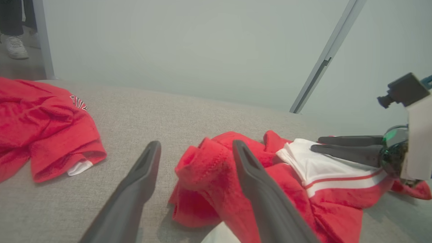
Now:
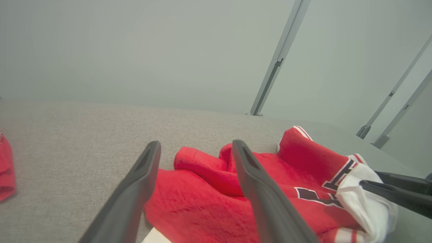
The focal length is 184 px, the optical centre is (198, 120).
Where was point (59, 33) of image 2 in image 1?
[117, 25]
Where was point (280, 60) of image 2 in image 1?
[328, 59]
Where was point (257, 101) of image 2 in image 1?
[297, 101]
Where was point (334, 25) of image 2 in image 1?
[391, 24]
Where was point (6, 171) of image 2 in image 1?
[96, 140]
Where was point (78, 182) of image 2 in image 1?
hidden
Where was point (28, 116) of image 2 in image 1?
[101, 97]
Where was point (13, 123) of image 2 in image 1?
[90, 101]
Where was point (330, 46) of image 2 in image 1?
[385, 47]
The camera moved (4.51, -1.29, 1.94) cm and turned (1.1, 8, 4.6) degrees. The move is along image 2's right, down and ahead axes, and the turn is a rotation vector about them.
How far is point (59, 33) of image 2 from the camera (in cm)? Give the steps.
Same point in image 1: (117, 25)
Lens distortion: too large to triangulate
Depth ≈ 49.2 cm
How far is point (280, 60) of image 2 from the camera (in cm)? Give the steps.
Same point in image 1: (328, 59)
Lens distortion: small
Corrected for the turn = (328, 59) rotated by (-1.1, -8, -4.6) degrees = (288, 59)
Shift in x = 288 - 280 = 8 px, too small to triangulate
Depth ≈ 77.3 cm
